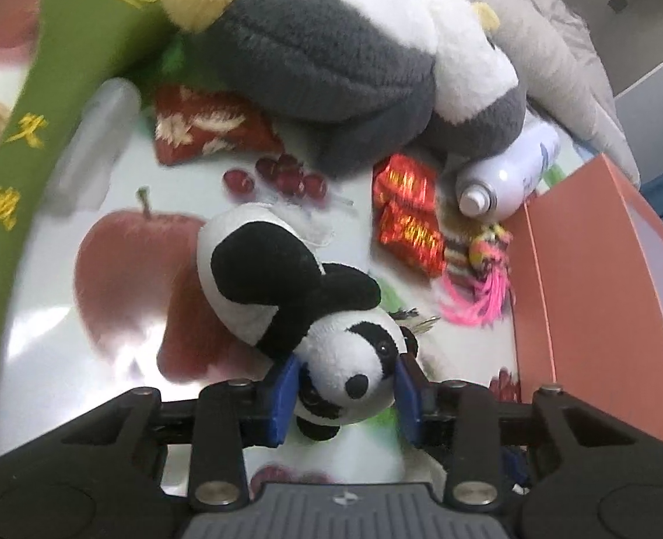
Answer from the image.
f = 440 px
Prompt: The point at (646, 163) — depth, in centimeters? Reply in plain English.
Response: Measured from the camera, the point at (646, 163) is 184.6 centimeters away.

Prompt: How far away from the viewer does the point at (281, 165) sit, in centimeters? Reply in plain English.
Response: The distance from the camera to the point at (281, 165) is 26.5 centimeters.

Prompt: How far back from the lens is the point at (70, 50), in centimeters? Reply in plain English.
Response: The distance from the camera to the point at (70, 50) is 16.5 centimeters.

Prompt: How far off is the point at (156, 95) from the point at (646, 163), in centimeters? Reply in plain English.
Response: The point at (646, 163) and the point at (156, 95) are 245.9 centimeters apart.

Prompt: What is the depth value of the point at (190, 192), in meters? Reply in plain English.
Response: The camera is separated from the point at (190, 192) by 0.220 meters.

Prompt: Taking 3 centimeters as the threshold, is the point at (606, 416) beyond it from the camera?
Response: yes

